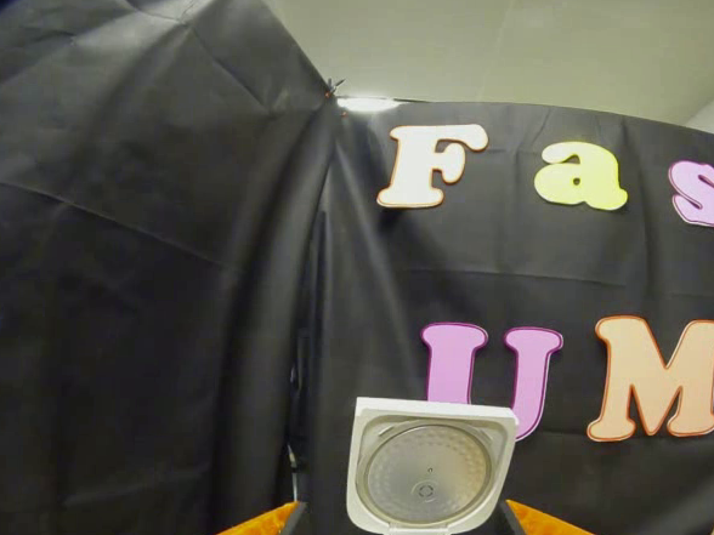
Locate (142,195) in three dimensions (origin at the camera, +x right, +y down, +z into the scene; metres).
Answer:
(-0.268, -0.113, 0.429)

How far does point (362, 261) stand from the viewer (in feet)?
3.031

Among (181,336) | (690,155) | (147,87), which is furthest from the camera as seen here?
(690,155)

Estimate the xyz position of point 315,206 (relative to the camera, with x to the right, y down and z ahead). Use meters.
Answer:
(-0.103, -0.169, 0.931)

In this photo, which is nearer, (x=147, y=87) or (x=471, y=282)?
(x=147, y=87)

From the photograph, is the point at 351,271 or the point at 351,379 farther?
the point at 351,271

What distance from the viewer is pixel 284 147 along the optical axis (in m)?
0.838

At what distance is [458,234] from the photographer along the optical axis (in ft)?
2.869

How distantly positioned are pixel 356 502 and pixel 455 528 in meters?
0.174

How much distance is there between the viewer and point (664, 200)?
27.74 inches

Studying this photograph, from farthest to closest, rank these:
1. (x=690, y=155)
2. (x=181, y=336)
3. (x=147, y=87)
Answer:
(x=690, y=155), (x=181, y=336), (x=147, y=87)

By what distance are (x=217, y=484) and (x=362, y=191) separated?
2.762ft

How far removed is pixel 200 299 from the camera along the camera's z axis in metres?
0.559

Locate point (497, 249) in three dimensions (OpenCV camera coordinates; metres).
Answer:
(0.308, -0.053, 0.823)

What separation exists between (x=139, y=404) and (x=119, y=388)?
0.044 m

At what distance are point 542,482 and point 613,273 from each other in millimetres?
533

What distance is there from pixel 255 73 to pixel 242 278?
18.25 inches

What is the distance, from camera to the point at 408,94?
1.134 meters

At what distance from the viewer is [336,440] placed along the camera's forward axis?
0.756 meters

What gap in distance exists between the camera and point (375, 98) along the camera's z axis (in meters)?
1.160

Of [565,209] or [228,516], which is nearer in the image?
[228,516]

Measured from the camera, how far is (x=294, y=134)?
0.885 m

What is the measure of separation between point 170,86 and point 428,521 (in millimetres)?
823
